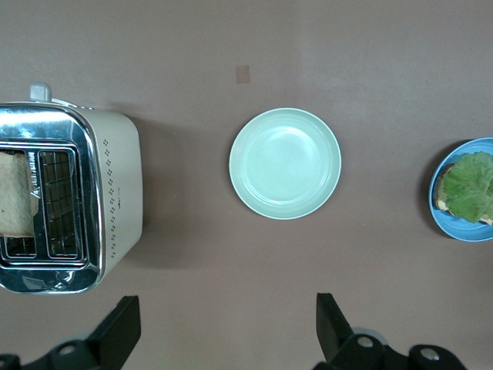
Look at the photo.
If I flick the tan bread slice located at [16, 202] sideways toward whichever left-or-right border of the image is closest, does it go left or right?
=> Left
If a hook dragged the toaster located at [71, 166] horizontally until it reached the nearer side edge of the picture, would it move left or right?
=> Left
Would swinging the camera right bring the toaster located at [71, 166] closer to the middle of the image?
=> No
